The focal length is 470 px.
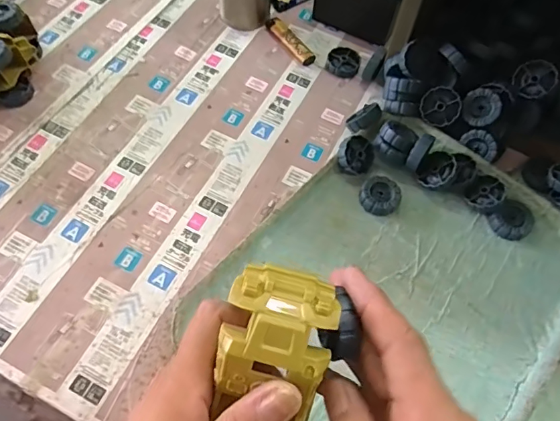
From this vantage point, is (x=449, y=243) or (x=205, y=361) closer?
(x=205, y=361)

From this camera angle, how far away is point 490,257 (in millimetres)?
439

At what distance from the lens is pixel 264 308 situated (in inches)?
8.76

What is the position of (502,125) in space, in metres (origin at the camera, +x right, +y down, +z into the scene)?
(0.223, -0.085, 0.472)

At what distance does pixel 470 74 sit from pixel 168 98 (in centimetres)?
32.6

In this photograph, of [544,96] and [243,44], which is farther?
[243,44]

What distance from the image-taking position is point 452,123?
0.481 meters

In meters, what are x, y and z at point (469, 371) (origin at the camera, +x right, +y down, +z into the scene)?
(0.157, 0.133, 0.390)

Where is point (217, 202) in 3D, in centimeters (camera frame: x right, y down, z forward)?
(-6.1, -0.8, 46.1)

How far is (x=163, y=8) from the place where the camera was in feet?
1.944

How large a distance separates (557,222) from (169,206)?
37.3 cm

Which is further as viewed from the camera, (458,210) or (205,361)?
(458,210)

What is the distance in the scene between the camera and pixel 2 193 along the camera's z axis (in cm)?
45.8

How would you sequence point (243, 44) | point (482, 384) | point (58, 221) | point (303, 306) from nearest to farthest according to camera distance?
point (303, 306)
point (482, 384)
point (58, 221)
point (243, 44)

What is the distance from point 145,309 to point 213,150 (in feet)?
0.581

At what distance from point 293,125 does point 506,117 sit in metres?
0.215

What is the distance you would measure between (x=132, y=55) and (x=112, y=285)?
0.283 meters

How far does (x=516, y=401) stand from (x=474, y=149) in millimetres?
241

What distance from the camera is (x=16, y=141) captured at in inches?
19.12

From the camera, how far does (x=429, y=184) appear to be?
1.511 feet

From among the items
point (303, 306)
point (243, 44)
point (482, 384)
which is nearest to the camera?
point (303, 306)

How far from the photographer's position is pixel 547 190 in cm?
47.7

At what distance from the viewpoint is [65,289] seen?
0.411 metres
